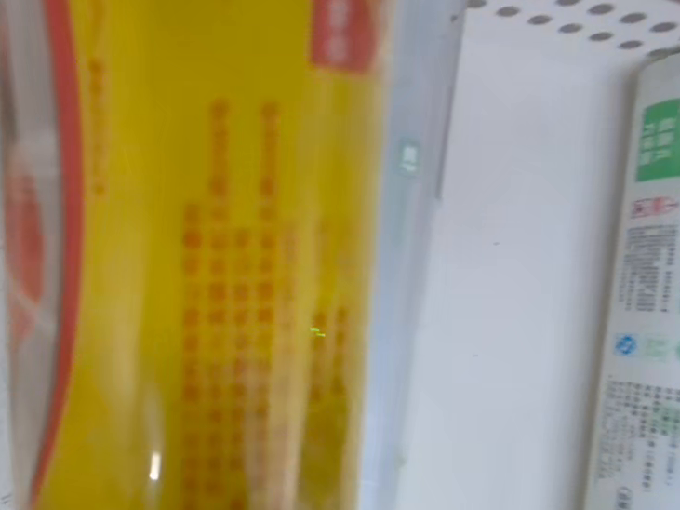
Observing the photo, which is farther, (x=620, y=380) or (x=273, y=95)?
(x=620, y=380)

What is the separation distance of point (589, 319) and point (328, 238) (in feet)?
0.926

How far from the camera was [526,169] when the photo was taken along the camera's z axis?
0.314 meters

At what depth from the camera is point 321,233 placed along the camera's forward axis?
6.6 cm

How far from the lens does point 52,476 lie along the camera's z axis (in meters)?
0.058

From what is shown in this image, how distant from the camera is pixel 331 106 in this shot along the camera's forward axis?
6.6 centimetres

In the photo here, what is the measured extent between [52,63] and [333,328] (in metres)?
0.037

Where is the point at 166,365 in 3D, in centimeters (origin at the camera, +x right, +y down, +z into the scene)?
(-1.7, 1.0, 5.9)

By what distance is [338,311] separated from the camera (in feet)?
0.220

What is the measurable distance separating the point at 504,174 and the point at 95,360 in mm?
271

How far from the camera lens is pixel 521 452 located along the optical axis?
1.002 feet

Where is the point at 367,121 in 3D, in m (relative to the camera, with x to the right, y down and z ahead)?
(0.002, -0.013, 0.069)

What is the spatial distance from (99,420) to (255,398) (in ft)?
0.053

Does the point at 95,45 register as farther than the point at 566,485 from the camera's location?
No

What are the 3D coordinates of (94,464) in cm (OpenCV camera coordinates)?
(-2.5, 2.0, 5.8)

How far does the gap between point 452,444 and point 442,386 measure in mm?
25

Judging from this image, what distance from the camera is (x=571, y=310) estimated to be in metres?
0.320

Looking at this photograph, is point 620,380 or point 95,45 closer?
point 95,45

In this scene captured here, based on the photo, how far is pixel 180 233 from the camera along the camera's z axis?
2.34 inches

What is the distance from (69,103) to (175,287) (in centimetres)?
1.9

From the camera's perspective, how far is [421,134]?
240 millimetres
